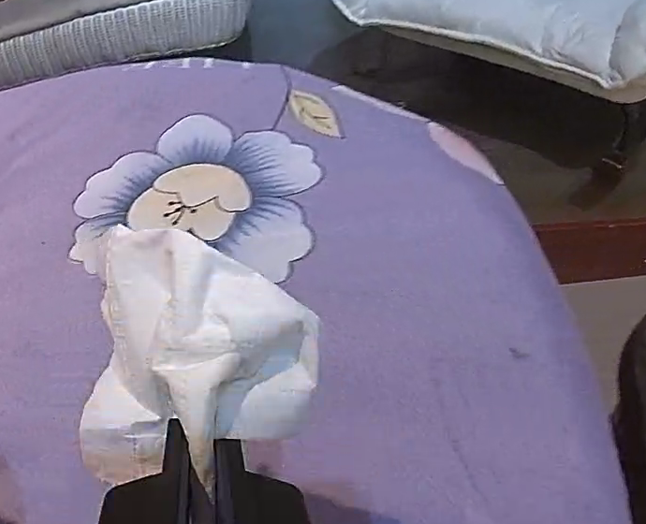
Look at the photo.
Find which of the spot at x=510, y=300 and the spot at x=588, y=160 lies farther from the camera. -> The spot at x=588, y=160
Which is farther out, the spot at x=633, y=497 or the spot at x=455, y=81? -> The spot at x=455, y=81
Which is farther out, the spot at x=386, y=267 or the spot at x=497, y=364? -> The spot at x=386, y=267
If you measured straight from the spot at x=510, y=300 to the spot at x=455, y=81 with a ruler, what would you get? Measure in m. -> ~1.320 meters
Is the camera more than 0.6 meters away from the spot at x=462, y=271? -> No
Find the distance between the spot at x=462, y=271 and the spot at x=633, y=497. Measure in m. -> ~0.130 meters
